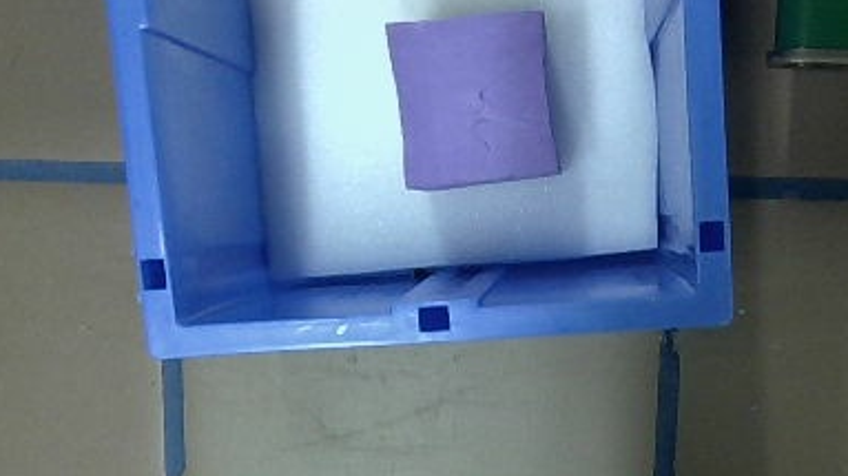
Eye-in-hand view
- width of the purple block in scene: 56 millimetres.
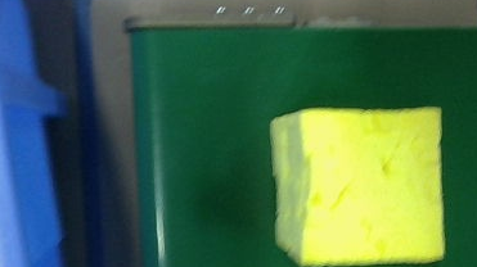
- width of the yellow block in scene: 74 millimetres.
